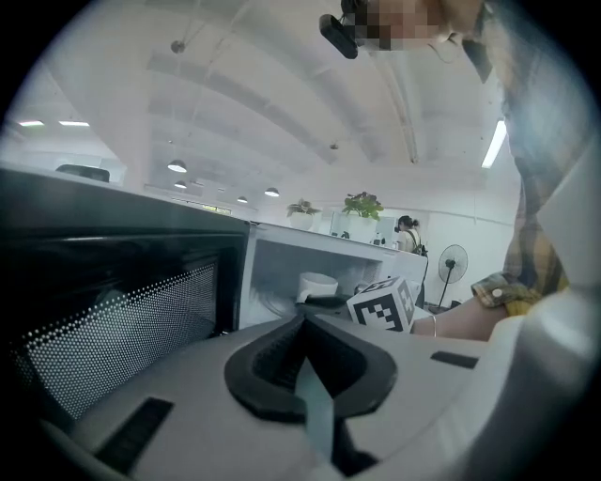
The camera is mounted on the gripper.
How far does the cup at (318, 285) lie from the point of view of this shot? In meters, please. 0.309 m from the camera.
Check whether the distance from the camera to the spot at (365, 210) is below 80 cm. Yes.
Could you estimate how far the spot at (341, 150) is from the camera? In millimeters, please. About 3448 mm from the camera.
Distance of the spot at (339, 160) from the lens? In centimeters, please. 389.1 cm from the camera.
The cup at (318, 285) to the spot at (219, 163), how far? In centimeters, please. About 567.3 cm apart.
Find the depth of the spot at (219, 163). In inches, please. Estimated at 166.1 in.
